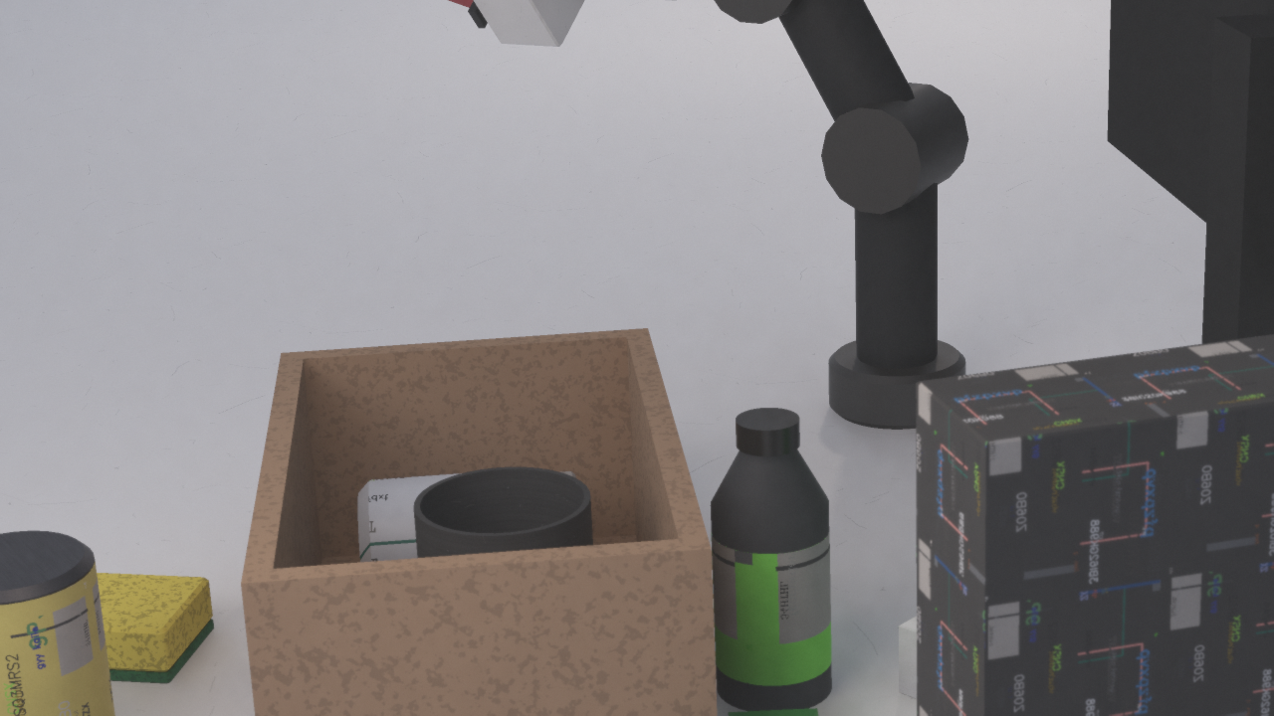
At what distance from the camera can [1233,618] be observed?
70.1 centimetres

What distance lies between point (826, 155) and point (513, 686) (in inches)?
20.18

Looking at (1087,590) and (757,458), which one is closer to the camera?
(1087,590)

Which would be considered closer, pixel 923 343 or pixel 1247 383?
pixel 1247 383

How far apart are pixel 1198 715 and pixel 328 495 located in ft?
2.214

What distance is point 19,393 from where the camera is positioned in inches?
62.64

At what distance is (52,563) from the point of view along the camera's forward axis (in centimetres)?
104.7

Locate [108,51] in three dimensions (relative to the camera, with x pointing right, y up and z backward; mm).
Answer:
(-600, 349, -2676)

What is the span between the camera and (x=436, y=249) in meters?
1.873

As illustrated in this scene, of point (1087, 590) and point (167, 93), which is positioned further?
point (167, 93)

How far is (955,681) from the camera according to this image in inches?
27.95

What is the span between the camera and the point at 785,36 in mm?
2596

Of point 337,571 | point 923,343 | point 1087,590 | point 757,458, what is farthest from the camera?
point 923,343

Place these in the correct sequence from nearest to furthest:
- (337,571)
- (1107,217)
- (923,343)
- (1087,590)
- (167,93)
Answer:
(1087,590) < (337,571) < (923,343) < (1107,217) < (167,93)

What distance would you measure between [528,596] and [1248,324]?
44.4 cm

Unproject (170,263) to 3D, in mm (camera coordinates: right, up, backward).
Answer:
(-370, 75, -1868)

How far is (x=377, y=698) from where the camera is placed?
1.017 metres

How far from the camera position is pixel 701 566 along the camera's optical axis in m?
1.009

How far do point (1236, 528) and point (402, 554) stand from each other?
0.580 m

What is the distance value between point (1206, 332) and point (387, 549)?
45.8cm

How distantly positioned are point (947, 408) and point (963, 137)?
780 millimetres

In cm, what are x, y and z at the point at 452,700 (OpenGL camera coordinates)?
(-8.0, -14.9, -102.0)

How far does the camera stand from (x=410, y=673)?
1.014 metres
